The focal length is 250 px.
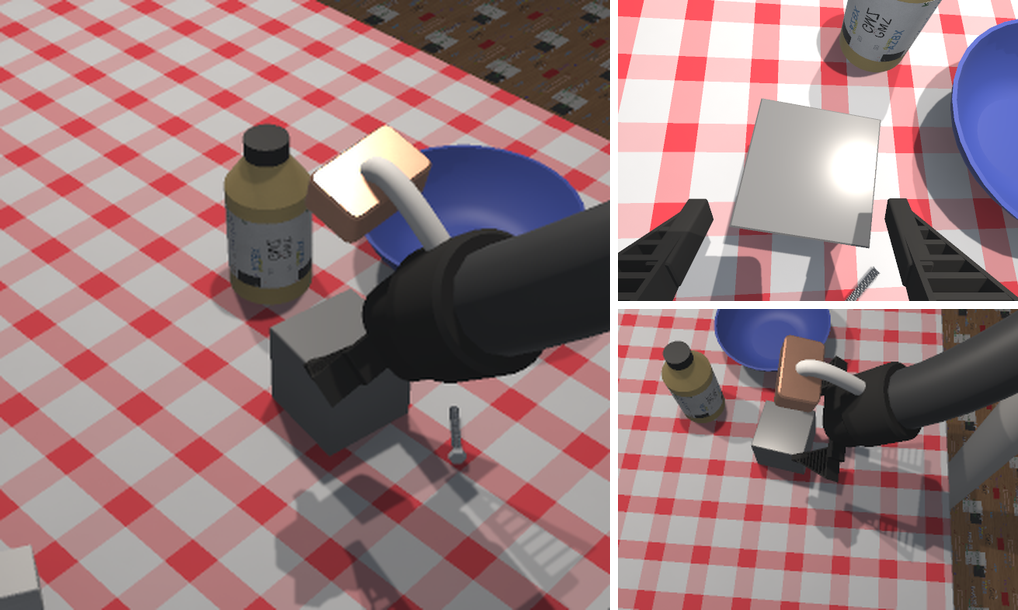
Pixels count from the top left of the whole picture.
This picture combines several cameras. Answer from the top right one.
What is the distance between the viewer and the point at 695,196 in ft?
0.553

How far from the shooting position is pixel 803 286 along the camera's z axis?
16.0 centimetres

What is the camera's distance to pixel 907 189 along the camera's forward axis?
180 mm

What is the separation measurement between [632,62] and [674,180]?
0.099 m

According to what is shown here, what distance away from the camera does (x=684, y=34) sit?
0.649 feet

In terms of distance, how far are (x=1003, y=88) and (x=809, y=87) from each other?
0.531ft

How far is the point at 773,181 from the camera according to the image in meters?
0.114

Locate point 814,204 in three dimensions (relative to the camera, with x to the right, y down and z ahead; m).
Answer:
(-0.002, 0.024, 0.113)

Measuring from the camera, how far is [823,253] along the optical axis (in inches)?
6.53

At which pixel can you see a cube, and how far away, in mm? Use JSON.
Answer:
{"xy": [809, 174], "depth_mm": 116}

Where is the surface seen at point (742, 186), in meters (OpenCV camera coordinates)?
(-0.034, 0.016, 0.112)

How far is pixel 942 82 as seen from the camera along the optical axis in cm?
20.5

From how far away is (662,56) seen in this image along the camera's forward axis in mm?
192

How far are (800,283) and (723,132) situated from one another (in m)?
0.115

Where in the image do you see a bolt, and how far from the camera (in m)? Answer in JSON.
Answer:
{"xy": [851, 300], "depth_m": 0.154}

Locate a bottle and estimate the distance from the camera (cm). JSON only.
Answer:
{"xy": [893, 4], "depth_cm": 13.7}

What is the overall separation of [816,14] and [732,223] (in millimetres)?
186
